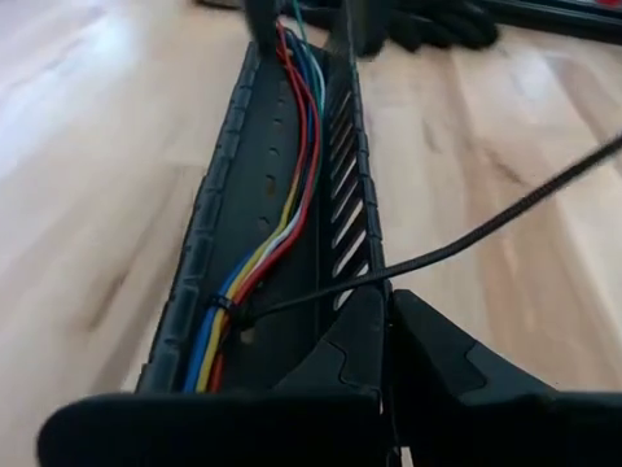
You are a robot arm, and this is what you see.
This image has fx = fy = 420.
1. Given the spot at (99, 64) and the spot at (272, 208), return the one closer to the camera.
the spot at (272, 208)
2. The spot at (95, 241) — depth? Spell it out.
eight inches
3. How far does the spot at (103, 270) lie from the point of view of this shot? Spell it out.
eight inches
